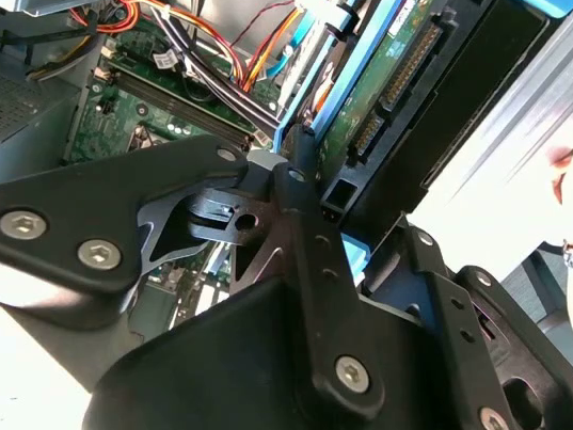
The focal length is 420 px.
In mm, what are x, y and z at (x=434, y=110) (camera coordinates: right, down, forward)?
(39, -28, 108)

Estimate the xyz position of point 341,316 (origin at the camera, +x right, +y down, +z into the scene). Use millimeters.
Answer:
(10, 18, 75)

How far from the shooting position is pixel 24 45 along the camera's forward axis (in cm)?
38.0

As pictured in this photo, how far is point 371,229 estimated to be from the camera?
0.130m

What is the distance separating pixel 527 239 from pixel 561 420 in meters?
0.469

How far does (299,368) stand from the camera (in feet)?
0.218

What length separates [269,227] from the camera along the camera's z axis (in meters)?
0.115

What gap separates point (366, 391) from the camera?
0.210ft

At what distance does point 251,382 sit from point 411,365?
3.3 cm

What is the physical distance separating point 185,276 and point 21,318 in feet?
1.397

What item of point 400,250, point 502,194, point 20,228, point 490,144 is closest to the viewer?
point 20,228

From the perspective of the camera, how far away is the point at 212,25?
1.221 ft

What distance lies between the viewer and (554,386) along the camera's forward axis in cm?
8.9

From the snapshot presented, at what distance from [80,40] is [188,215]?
33.6 cm

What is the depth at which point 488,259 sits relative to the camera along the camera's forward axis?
1.667 feet

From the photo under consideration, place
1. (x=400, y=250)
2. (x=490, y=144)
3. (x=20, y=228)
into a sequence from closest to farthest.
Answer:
(x=20, y=228) < (x=400, y=250) < (x=490, y=144)

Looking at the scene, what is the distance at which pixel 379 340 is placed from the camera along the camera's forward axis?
0.271 feet

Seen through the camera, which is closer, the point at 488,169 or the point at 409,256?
the point at 409,256

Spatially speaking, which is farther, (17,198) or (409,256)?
(409,256)

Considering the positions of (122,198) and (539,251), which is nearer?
(122,198)

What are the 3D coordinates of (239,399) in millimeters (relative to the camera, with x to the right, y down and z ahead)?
(-7, 26, 61)

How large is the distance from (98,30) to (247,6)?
124 mm
